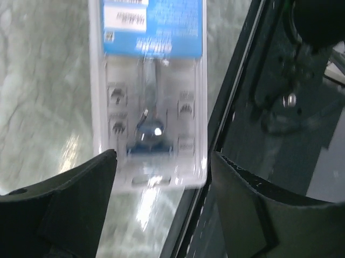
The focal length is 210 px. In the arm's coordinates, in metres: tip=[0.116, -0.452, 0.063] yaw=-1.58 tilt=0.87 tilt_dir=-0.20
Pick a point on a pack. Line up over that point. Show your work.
Pack: at (148, 91)
Going straight down, the gripper lands at: (154, 147)
Offset right in the image: about -0.005 m
Offset up in the image: about 0.052 m
Image right, in the arm's axes = (cos(yaw), sin(yaw)) = (cos(-1.58), sin(-1.58)) = (-0.009, -1.000)
Image up, in the arm's axes = (-sin(yaw), cos(yaw)) = (1.000, -0.009)
Move = offset right * image right + offset up * image up = -0.005 * (-0.009, -1.000) + 0.052 * (1.000, -0.009) = (0.052, 0.005) m
Goal = tip + move = (0.116, -0.452) + (0.052, 0.005) = (0.168, -0.447) m
Length of the move = sqrt(0.052^2 + 0.005^2) = 0.052 m
Lined up before the move (within 0.02 m)? 0.052 >= 0.02, so no
